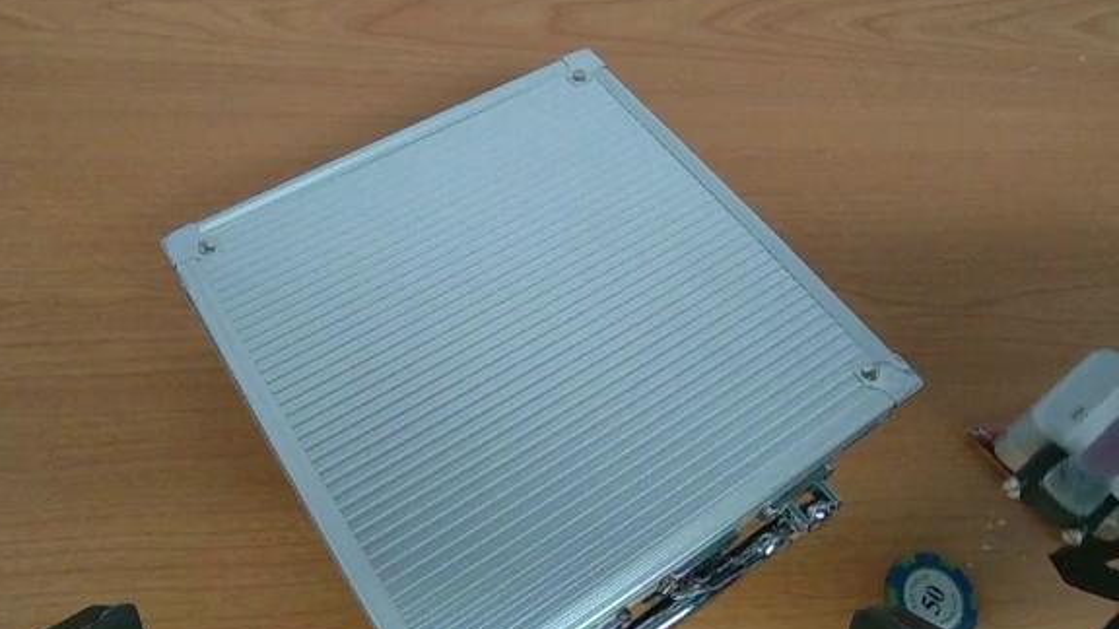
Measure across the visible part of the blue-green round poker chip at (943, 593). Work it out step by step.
Physical span ≈ 4.0 cm
Edges: (890, 569), (977, 609)
Span in the image = sqrt((977 - 890)^2 + (609 - 569)^2) = 96 px
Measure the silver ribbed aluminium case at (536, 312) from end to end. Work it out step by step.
Physical span ≈ 21.1 cm
Edges: (426, 121), (703, 600)
Span in the image = sqrt((703 - 426)^2 + (600 - 121)^2) = 553 px
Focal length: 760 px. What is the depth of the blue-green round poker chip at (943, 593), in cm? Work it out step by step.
Distance = focal length * physical span / span in the image = 760 * 4.0 / 96 = 31.7 cm
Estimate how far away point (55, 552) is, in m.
0.302
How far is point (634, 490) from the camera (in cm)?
24.6
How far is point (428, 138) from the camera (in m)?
0.307
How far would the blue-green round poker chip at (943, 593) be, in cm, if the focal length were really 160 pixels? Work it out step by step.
Distance = focal length * physical span / span in the image = 160 * 4.0 / 96 = 6.7 cm
